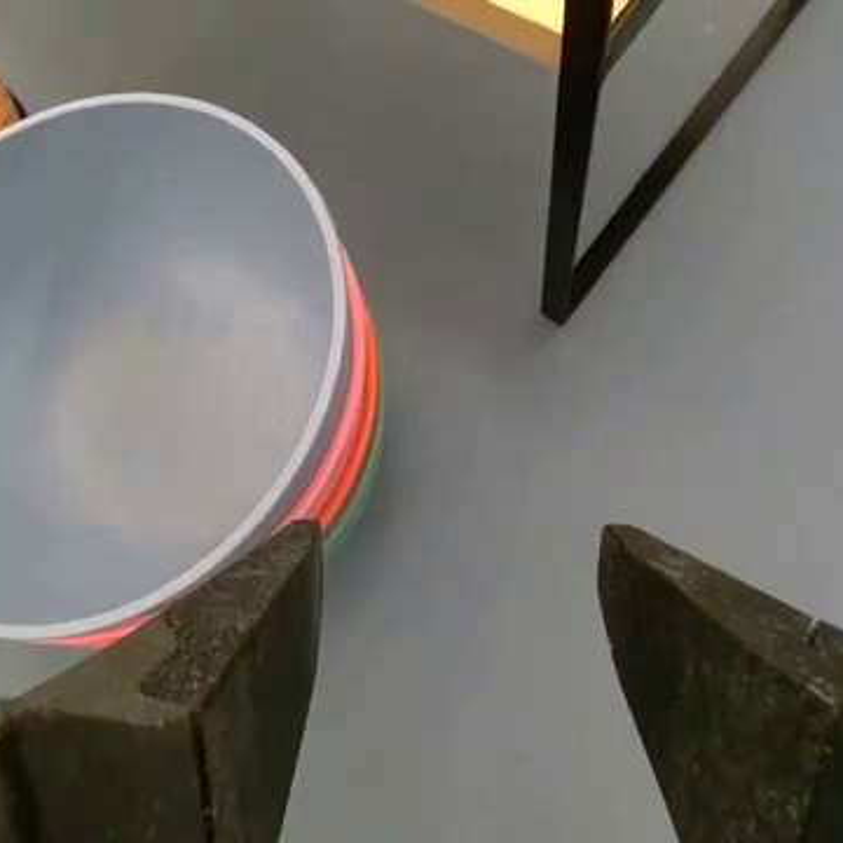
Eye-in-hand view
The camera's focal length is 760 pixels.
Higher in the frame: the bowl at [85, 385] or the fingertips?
the bowl at [85, 385]
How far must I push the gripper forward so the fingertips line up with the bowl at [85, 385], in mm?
about 153 millimetres
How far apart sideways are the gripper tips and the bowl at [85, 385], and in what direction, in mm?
left: 117 millimetres
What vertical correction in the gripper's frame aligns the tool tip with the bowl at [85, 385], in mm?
down: 21 millimetres
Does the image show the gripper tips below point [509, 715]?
no
